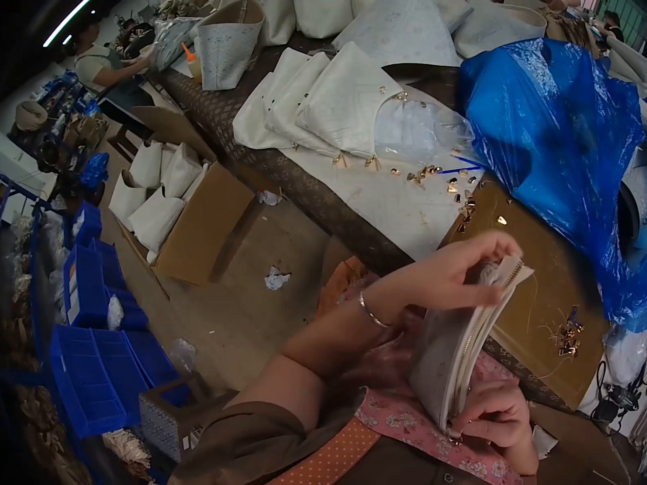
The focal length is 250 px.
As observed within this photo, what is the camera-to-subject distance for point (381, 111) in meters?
0.434

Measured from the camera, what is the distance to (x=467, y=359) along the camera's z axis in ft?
0.716

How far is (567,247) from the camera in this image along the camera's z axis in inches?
12.02

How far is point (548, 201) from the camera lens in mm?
291

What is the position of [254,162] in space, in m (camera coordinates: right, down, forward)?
(-0.170, -0.194, 0.569)

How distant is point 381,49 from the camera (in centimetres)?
38.9

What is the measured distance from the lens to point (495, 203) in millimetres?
365

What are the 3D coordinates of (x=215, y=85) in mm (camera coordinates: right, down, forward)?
(-335, -464, 581)

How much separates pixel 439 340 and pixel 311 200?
0.336m

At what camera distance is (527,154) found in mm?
309

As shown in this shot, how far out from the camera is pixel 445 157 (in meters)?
0.415

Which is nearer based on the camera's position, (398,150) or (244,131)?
(398,150)

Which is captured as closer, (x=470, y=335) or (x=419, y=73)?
(x=470, y=335)

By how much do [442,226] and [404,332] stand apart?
0.707ft

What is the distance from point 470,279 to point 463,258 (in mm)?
25

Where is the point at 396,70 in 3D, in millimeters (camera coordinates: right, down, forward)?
(175, -451, 513)

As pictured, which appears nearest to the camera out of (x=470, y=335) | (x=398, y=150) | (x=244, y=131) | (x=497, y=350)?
(x=470, y=335)

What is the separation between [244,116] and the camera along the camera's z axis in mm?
470

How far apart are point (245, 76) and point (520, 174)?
779 millimetres

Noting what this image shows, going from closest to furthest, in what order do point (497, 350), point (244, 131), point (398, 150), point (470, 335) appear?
point (470, 335) < point (497, 350) < point (398, 150) < point (244, 131)

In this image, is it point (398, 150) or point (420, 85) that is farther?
point (420, 85)

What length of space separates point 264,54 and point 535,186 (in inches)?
34.43

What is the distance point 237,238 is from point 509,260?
1.326 m
